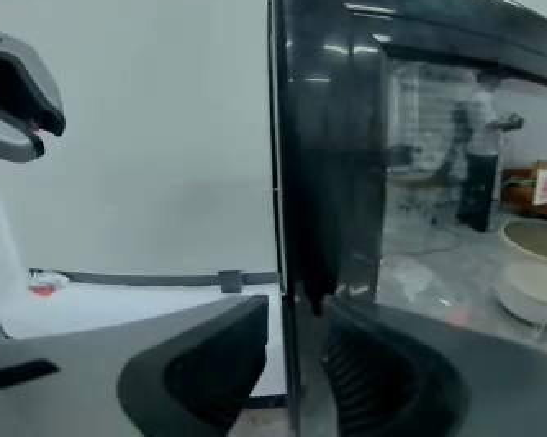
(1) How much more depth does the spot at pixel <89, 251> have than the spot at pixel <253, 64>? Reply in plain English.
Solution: Taking the spot at pixel <253, 64> as the reference, the spot at pixel <89, 251> is farther away by 0.239 metres.
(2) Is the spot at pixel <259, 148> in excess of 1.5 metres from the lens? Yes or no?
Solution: no
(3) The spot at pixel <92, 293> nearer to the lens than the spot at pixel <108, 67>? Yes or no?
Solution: no
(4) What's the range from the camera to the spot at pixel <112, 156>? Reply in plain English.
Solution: Relative to the camera, the spot at pixel <112, 156> sits at a depth of 0.709 metres.
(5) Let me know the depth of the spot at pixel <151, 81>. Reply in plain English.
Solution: Along the camera's viewing axis, the spot at pixel <151, 81> is 0.623 metres out.
